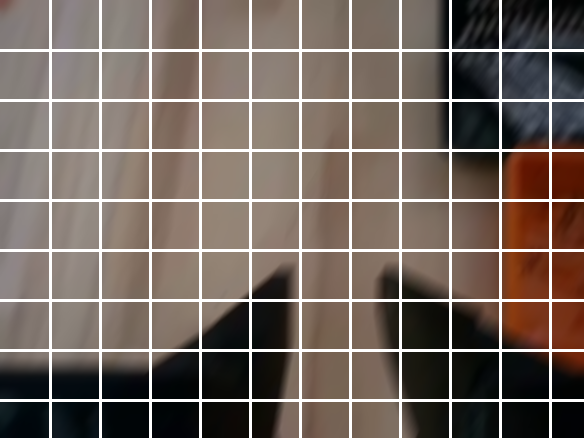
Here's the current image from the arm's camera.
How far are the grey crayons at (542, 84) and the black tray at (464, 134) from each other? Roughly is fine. ~2in
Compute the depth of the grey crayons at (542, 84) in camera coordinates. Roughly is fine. 10in from the camera.
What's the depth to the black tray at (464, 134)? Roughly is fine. I'd estimate 10in.
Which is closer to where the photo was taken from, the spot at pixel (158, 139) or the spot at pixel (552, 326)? The spot at pixel (552, 326) sits closer.
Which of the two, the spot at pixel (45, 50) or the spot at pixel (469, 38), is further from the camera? The spot at pixel (45, 50) is deeper.
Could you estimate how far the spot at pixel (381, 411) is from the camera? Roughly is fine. Roughly 9in.
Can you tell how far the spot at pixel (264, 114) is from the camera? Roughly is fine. The camera is 12in from the spot at pixel (264, 114).
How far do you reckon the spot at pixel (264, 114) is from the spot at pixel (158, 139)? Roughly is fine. Roughly 3in.
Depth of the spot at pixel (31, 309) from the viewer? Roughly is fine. Roughly 12in from the viewpoint.
